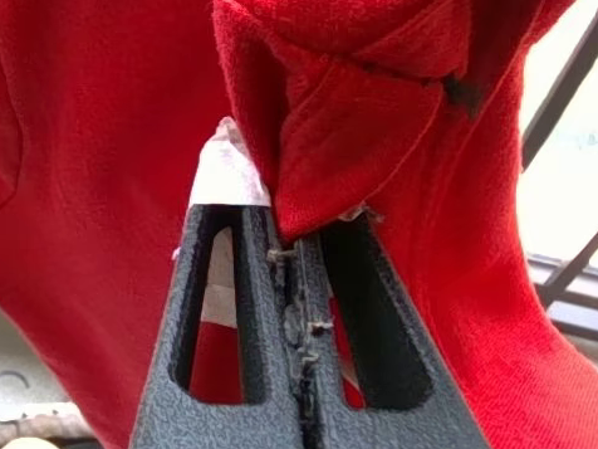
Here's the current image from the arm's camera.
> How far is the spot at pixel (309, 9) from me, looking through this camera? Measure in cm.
roughly 10.4 cm
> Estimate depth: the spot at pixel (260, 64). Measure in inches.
roughly 4.4 in
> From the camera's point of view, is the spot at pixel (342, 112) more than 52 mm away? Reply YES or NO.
YES
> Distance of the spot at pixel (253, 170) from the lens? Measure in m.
roughly 0.124 m
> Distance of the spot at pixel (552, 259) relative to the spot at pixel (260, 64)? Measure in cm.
roughly 101.3 cm
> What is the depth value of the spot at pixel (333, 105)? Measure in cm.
roughly 11.0 cm
